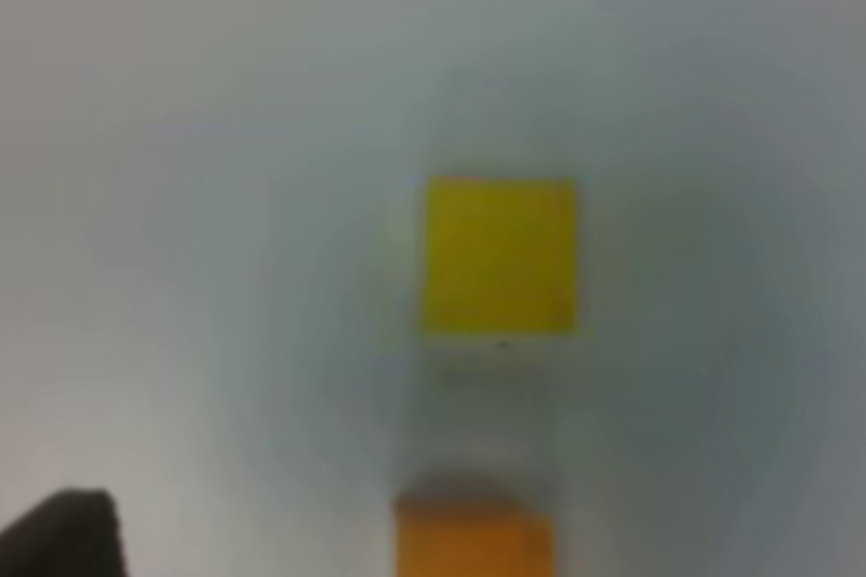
- Tell me whether the yellow block at <500, 251> needs to go down or up in the image to reach the orange block at <475, 565>.
- Down.
- Can you tell me whether moving the gripper 200 millimetres forward would bring its fingertips beyond the orange block at <475, 565>? Yes or no?
- Yes.
